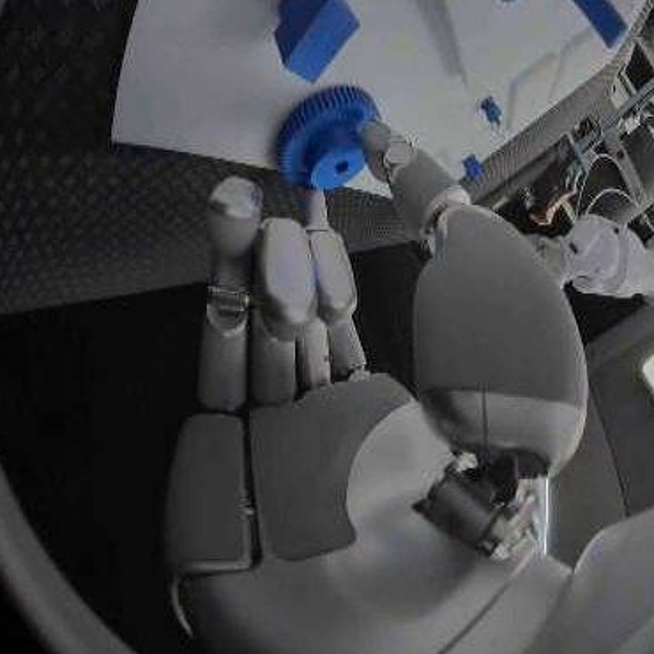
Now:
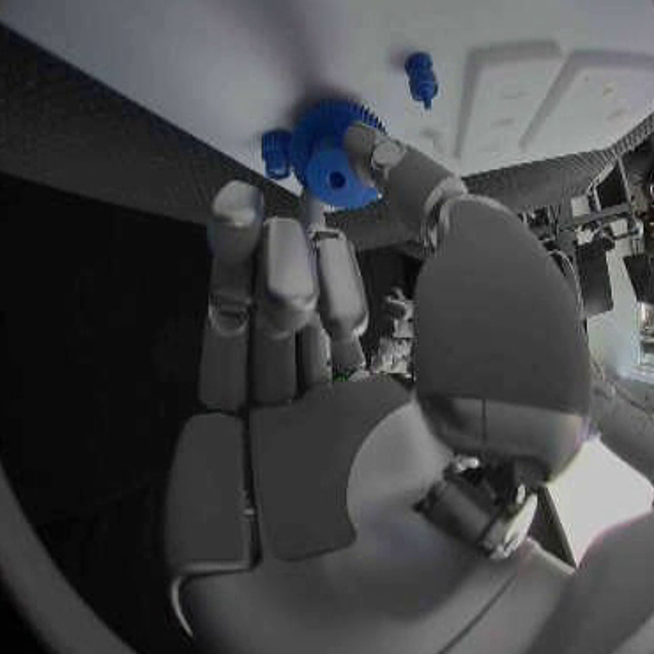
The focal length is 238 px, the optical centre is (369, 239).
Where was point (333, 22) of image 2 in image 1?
[450, 104]
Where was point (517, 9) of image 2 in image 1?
[530, 52]
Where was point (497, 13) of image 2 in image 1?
[521, 59]
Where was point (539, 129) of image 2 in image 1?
[558, 85]
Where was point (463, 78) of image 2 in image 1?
[508, 92]
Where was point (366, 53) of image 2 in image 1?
[463, 109]
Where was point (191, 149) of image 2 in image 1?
[354, 199]
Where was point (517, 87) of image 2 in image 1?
[538, 80]
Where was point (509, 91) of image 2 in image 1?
[534, 84]
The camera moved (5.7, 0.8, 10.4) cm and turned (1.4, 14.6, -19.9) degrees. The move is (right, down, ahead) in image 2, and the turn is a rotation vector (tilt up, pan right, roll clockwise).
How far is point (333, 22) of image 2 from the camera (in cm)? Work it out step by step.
In image 1: (450, 104)
Lens distortion: too large to triangulate
Estimated depth ≈ 7.9 cm
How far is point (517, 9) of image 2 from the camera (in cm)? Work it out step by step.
In image 1: (530, 52)
Lens distortion: too large to triangulate
Estimated depth ≈ 7.3 cm
